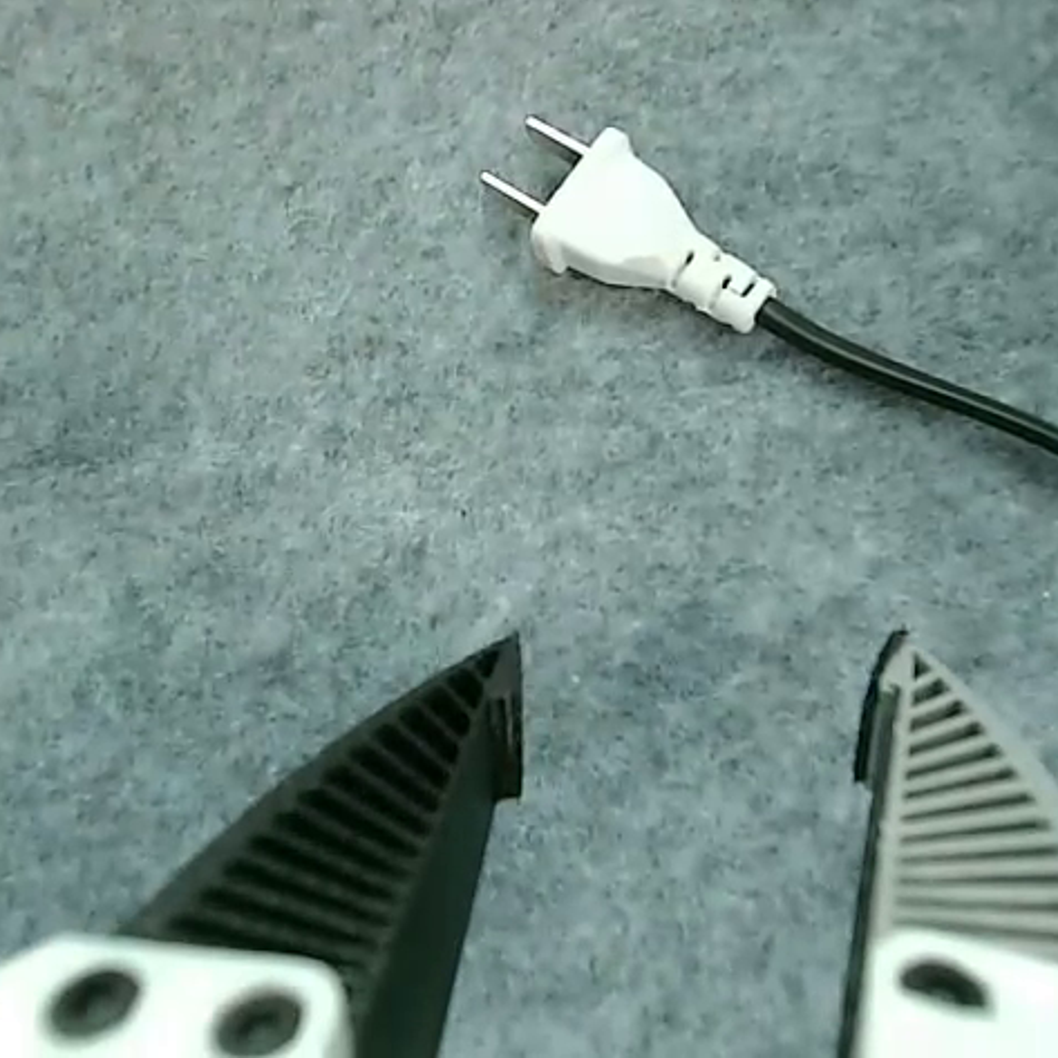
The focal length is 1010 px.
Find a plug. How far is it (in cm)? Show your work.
Location: (611, 224)
Edge pixels: (586, 275), (672, 191)
Size in pixels = √((672 - 586)² + (275 - 191)²) = 120 px
Physical size ≈ 1.9 cm
Depth = focal length · physical size / size in pixels = 1010 · 1.9 / 120 = 16.0 cm
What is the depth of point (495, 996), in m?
0.149
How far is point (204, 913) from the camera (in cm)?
8.3
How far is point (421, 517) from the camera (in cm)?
16.9
